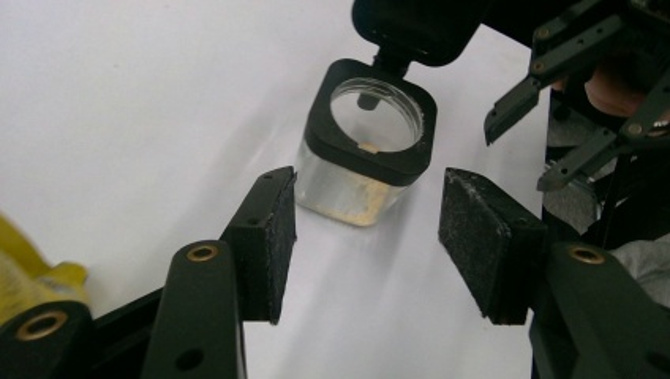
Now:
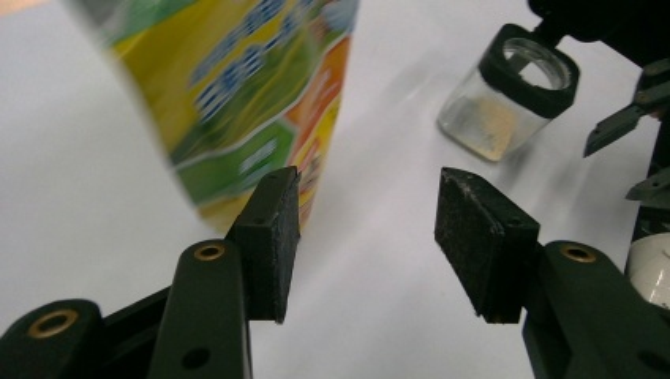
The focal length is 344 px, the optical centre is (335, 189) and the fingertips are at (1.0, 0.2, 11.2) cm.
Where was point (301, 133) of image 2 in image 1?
out of view
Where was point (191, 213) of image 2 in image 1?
out of view
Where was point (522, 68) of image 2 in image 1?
[374, 108]
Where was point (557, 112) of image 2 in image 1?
[412, 179]
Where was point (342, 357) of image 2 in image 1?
out of view
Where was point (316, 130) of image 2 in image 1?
out of view
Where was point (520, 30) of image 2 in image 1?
[358, 65]
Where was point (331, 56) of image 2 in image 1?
out of view
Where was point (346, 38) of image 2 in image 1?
out of view
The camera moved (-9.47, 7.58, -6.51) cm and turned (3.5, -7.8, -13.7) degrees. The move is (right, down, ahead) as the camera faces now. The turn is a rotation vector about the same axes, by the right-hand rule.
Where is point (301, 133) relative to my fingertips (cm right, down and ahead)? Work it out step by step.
Same point in image 1: out of view, so can't triangulate
Depth by eye ≈ 14.8 cm
Right of the camera = (x - centre x) * depth / focal length = (301 - 335) * 14.8 / 344 = -1.5 cm
Down from the camera = (y - centre y) * depth / focal length = (133 - 189) * 14.8 / 344 = -2.4 cm
From the fingertips = (right, down, depth) - fingertips = (-1.5, -2.4, 14.8) - (1.0, 0.2, 11.2) = (-2.5, -2.6, 3.6) cm
Between the fingers? no
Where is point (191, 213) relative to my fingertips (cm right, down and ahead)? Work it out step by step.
Same point in image 1: out of view, so can't triangulate
Depth by eye ≈ 22.1 cm
Right of the camera = (x - centre x) * depth / focal length = (191 - 335) * 22.1 / 344 = -9.3 cm
Down from the camera = (y - centre y) * depth / focal length = (213 - 189) * 22.1 / 344 = 1.5 cm
From the fingertips = (right, down, depth) - fingertips = (-9.3, 1.5, 22.1) - (1.0, 0.2, 11.2) = (-10.3, 1.3, 10.9) cm
Between the fingers? no
